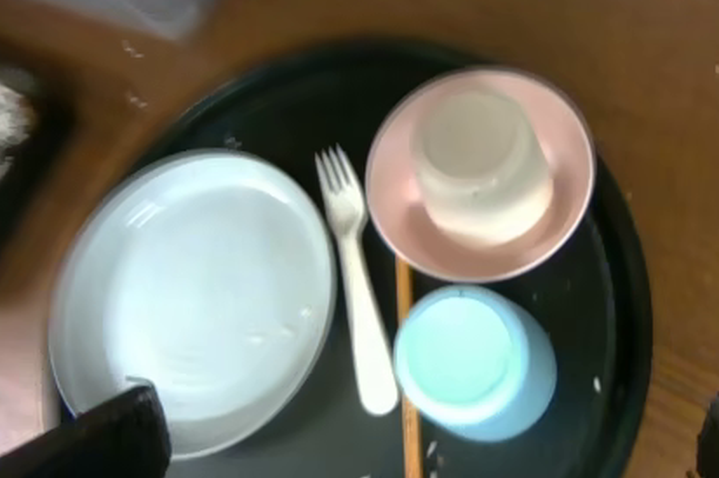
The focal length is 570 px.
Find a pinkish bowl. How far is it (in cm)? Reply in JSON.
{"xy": [551, 214], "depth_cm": 29.4}
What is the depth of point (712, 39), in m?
0.361
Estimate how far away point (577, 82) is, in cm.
37.0
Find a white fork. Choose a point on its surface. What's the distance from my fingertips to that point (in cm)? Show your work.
Where the fingertips would meet: at (430, 418), depth: about 9.5 cm
White fork: at (350, 284), depth: about 34.1 cm
Ahead = object depth - fingertip depth = 34.1 - 9.5 = 24.6 cm
Right of the fingertips: about -4.9 cm
Down from the fingertips: about 0.9 cm
Total distance = sqrt(ahead^2 + right^2 + down^2) = sqrt(24.6^2 + (-4.9)^2 + 0.9^2) = 25.1 cm
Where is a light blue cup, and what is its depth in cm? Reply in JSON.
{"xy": [472, 362], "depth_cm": 23.7}
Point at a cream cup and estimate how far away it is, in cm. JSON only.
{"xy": [477, 164], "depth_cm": 26.5}
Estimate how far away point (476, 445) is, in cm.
30.4
